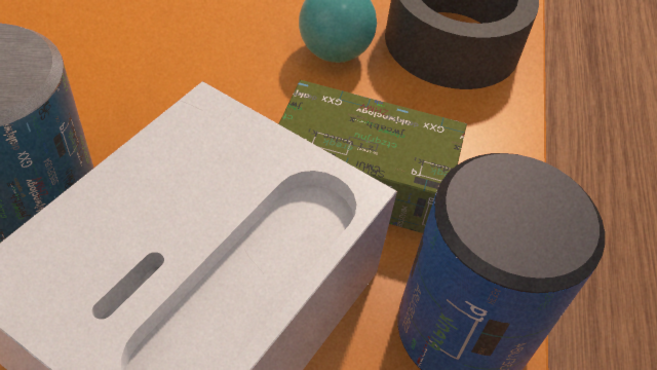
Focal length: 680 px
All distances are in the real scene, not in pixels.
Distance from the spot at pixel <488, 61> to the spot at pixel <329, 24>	0.12 m
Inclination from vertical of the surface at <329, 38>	13 deg
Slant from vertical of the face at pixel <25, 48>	90 deg
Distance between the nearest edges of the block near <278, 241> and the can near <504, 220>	0.02 m
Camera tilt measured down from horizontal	51 deg
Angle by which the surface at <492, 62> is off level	90 deg
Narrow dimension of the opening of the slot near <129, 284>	0.01 m
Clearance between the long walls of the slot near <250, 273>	0.04 m
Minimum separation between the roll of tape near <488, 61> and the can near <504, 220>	0.16 m
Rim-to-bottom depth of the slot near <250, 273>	0.01 m
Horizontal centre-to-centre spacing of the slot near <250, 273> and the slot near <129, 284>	0.05 m
